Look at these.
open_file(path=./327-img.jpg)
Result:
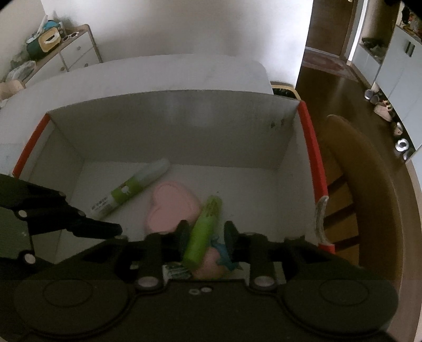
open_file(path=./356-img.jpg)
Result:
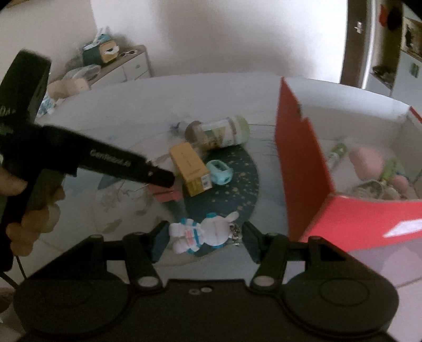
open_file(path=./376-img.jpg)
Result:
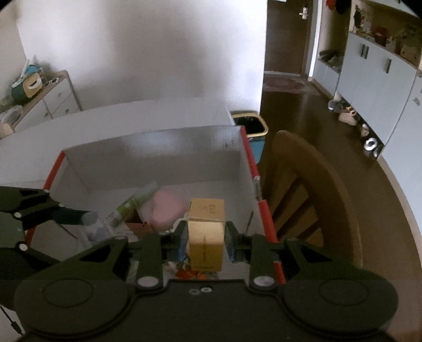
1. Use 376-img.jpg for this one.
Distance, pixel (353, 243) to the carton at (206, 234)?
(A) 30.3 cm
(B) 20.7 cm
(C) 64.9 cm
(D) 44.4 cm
B
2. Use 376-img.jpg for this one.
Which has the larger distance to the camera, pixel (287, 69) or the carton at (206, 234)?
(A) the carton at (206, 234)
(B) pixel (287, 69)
B
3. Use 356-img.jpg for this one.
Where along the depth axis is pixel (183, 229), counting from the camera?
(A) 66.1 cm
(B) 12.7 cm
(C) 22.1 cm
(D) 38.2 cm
B
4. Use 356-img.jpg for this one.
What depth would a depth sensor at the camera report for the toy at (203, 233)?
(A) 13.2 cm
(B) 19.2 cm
A
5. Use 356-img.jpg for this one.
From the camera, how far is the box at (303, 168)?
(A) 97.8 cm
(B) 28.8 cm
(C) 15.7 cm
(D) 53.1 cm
C
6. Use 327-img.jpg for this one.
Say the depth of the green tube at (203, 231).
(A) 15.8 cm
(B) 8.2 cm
A
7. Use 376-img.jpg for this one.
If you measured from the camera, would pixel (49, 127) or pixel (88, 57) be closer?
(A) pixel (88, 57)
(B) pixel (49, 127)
B
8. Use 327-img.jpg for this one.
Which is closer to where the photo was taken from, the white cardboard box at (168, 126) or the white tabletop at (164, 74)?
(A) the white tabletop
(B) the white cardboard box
B
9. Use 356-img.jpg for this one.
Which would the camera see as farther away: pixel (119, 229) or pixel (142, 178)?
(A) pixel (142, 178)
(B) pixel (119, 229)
B
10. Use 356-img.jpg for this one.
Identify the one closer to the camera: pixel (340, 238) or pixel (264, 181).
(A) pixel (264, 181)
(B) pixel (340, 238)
B
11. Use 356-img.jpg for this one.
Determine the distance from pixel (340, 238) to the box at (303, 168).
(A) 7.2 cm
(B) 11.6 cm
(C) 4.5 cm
A
